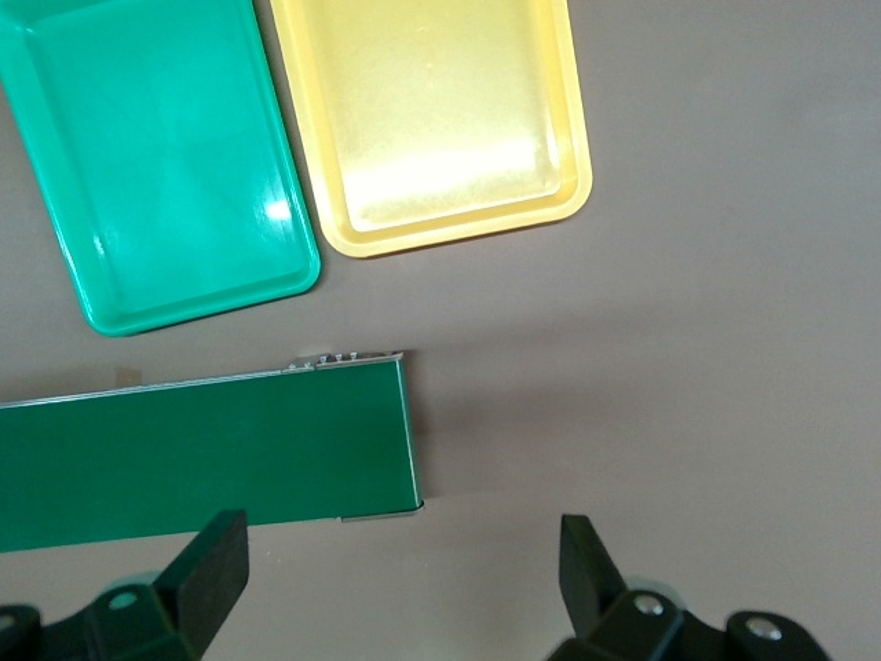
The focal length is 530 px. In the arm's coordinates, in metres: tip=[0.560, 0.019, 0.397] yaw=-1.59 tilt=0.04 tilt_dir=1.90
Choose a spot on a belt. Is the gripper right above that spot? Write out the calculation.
Belt: at (193, 460)
Going straight down, the gripper lands at: (444, 340)
Offset right in the image ≈ -0.243 m
Offset up in the image ≈ -0.107 m
Image right, in the arm's axes = (cos(yaw), sin(yaw)) = (cos(-1.59), sin(-1.59)) = (-0.019, -1.000)
Image up, in the arm's axes = (-sin(yaw), cos(yaw)) = (1.000, -0.019)
Move = offset right * image right + offset up * image up = -0.243 * (-0.019, -1.000) + (-0.107) * (1.000, -0.019) = (-0.102, 0.245) m
Target = tip + move = (0.560, 0.019) + (-0.102, 0.245) = (0.458, 0.264) m
Length of the move = sqrt((-0.102)^2 + 0.245^2) = 0.265 m
Lined up (within 0.02 m)? 0.265 >= 0.02, so no
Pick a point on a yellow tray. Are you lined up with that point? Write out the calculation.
Yellow tray: at (441, 123)
Going straight down, the gripper lands at: (444, 340)
Offset right in the image ≈ 0.000 m
Offset up in the image ≈ 0.218 m
Image right, in the arm's axes = (cos(yaw), sin(yaw)) = (cos(-1.59), sin(-1.59)) = (-0.019, -1.000)
Image up, in the arm's axes = (-sin(yaw), cos(yaw)) = (1.000, -0.019)
Move = offset right * image right + offset up * image up = 0.000 * (-0.019, -1.000) + 0.218 * (1.000, -0.019) = (0.218, -0.004) m
Target = tip + move = (0.560, 0.019) + (0.218, -0.004) = (0.778, 0.015) m
Length of the move = sqrt(0.218^2 + (-0.004)^2) = 0.218 m
Lined up (within 0.02 m)? 0.218 >= 0.02, so no
